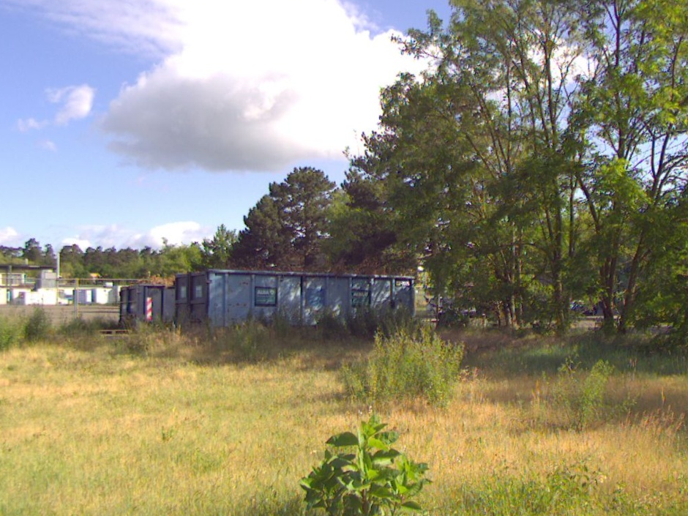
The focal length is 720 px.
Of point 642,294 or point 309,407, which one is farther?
point 642,294

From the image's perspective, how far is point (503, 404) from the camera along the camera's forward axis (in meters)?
8.81

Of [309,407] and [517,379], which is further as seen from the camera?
[517,379]

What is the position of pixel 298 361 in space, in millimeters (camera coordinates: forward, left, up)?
(13235, 827, -1830)

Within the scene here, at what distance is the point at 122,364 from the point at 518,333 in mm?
8323

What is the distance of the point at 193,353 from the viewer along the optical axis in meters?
14.0

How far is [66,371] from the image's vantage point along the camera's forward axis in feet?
40.1

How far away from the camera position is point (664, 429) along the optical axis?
7.98m

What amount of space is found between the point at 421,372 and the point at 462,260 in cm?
1086

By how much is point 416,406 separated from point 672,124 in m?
9.09

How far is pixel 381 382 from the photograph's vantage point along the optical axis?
29.5 ft

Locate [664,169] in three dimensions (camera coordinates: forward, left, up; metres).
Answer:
(17.16, -7.63, 2.02)

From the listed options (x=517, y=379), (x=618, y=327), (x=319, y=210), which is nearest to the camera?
(x=517, y=379)

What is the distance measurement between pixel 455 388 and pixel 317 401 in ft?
6.68

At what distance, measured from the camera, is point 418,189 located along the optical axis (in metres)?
16.8

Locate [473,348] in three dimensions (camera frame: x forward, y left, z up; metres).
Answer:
(14.47, -2.62, -1.76)

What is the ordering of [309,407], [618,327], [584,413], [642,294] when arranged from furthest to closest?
1. [618,327]
2. [642,294]
3. [309,407]
4. [584,413]

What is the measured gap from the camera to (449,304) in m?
18.7

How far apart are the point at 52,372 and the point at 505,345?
8.30 meters

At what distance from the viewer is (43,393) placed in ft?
32.8

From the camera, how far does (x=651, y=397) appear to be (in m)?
9.42

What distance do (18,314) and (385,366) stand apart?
9170 mm

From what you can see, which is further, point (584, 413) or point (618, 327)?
point (618, 327)
